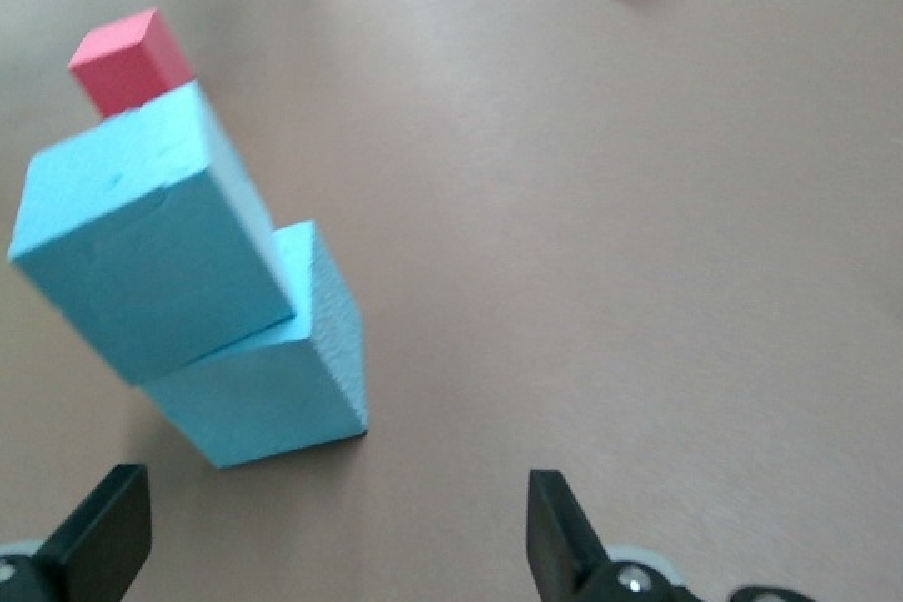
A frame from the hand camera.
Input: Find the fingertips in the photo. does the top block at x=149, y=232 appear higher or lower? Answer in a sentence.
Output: The top block at x=149, y=232 is higher in the photo.
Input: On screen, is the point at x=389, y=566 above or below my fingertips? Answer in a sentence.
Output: The point at x=389, y=566 appears below the fingertips in the picture.
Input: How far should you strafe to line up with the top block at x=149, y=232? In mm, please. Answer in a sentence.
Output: To line the gripper up with the top block at x=149, y=232, it needs to move 55 millimetres left.
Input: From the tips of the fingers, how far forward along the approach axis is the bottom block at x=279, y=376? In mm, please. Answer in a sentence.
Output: Along the tool axis, the bottom block at x=279, y=376 sits beyond the tool tip by 59 millimetres.
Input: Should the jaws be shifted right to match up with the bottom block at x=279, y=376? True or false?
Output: false
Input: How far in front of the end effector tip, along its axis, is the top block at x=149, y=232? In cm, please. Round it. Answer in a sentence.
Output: Projected onto the approach axis, the distance from the fingertips to the top block at x=149, y=232 comes to 2 centimetres.
